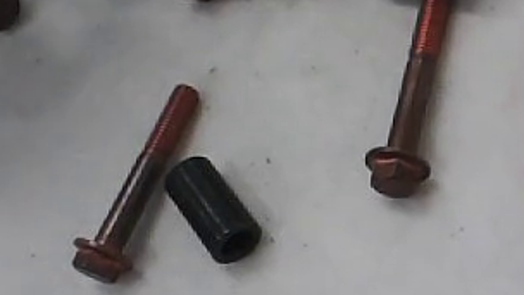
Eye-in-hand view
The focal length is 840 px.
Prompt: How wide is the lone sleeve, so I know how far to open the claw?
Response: approx. 1.7 centimetres

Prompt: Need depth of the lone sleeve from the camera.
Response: approx. 26.1 centimetres

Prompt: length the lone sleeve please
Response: approx. 3.7 centimetres

